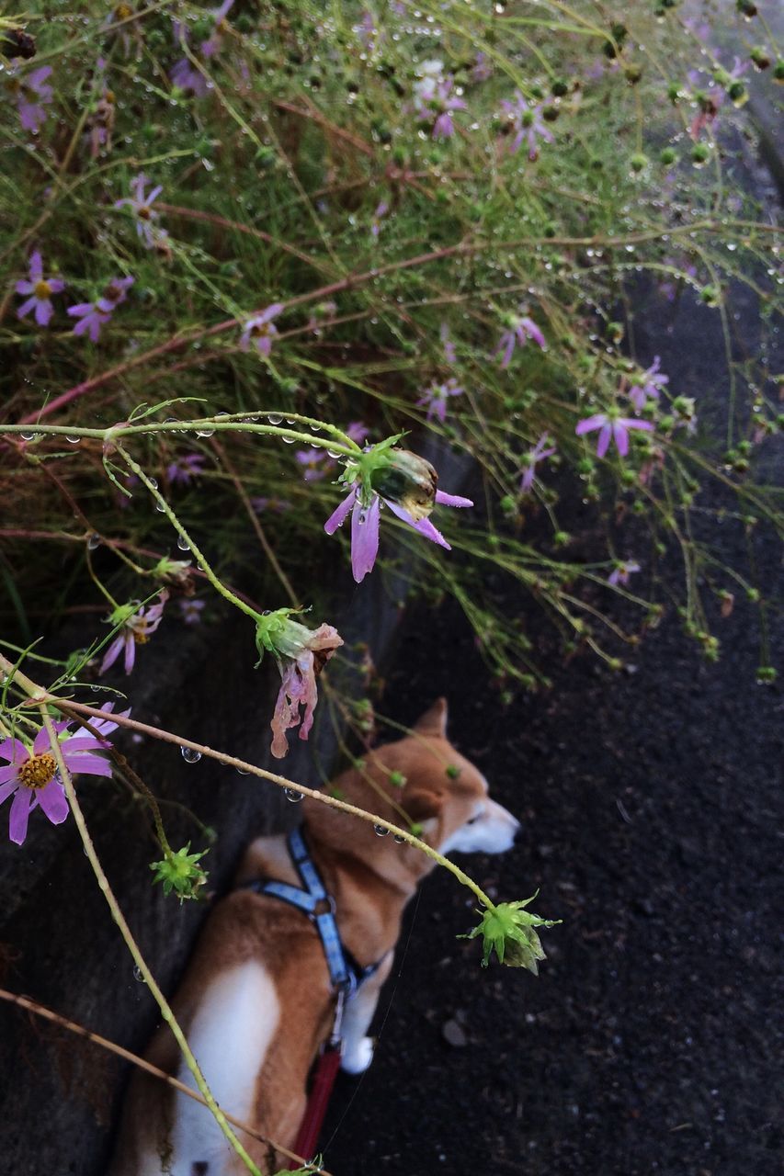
By my estimate, the red leash is 1.50 m from the camera.
A string stretched from the red leash seen at x=317, y=1103 to the blue harness seen at x=317, y=915 would measure 0.19 m.
The straight-line distance between pixel x=461, y=976 and pixel x=506, y=930 is 0.95 m.
The blue harness is at a depth of 1.59 m.
From the camera's viewpoint, the farther of pixel x=506, y=930 and pixel x=461, y=976 is pixel x=461, y=976.
The depth of pixel x=542, y=846 is 1.93 m.
Looking through the camera, pixel x=399, y=675 is about 2.15 m away.
